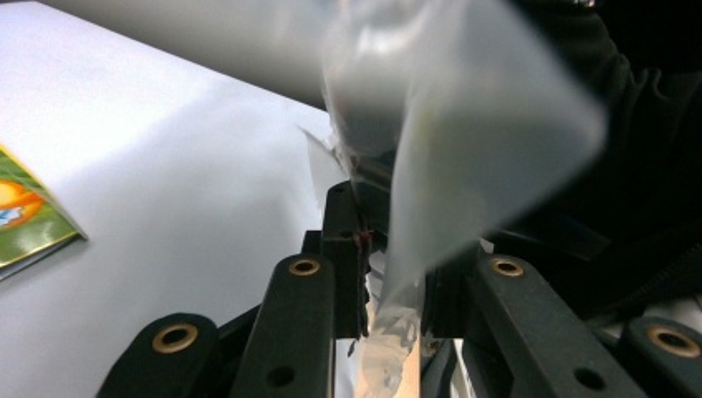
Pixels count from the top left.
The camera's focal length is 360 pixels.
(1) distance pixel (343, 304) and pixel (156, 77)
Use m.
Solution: Approximately 0.429 metres.
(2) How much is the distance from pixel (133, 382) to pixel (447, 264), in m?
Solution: Approximately 0.060 metres.
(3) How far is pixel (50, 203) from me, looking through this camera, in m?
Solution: Approximately 0.225 metres.
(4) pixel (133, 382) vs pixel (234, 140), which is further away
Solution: Pixel (234, 140).
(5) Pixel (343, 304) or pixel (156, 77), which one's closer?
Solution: Pixel (343, 304).
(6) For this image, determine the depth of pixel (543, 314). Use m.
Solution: Approximately 0.059 metres.
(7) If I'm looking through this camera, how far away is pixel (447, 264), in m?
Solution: Approximately 0.078 metres.
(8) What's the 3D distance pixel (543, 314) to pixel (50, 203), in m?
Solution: Approximately 0.277 metres.
